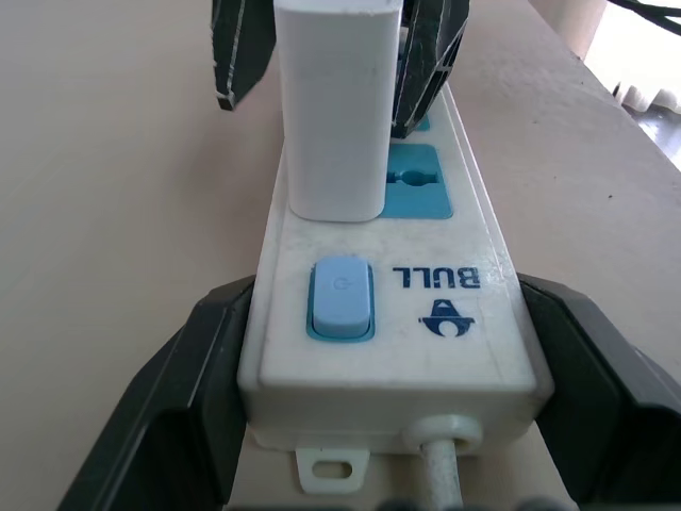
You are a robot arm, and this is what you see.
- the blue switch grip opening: 1.2 centimeters
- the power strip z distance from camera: 8.5 centimeters
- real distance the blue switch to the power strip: 0.9 centimeters
